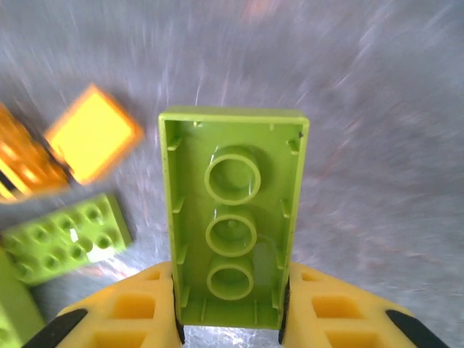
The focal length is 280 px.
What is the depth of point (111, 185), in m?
0.16
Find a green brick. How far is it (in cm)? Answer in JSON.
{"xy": [22, 322], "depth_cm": 14.7}
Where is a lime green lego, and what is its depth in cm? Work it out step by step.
Location: (234, 161)
Endpoints: (167, 215), (295, 219)
Span in pixels = sqrt((295 - 167)^2 + (219 - 215)^2) = 128 px
True span: about 3.0 cm
Distance from the camera = focal length * true span / span in pixels = 280 * 3.0 / 128 = 6.6 cm
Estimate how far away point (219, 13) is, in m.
0.16
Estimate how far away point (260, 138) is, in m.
0.06
